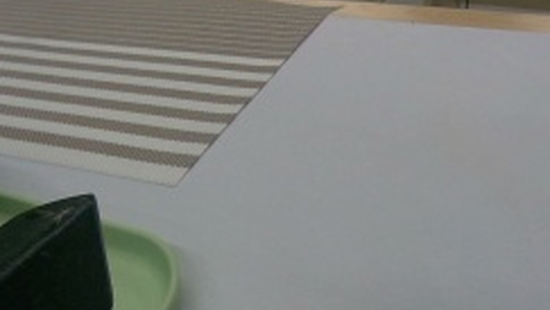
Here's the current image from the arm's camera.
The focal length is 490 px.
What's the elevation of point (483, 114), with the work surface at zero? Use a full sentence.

Measured up from the work surface, point (483, 114) is at 0.0 inches.

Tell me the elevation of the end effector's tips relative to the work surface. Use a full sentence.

To bring its tips level with the work surface, the hand must descend 2.6 inches.

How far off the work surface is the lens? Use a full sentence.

The camera is 5.8 inches above the work surface.

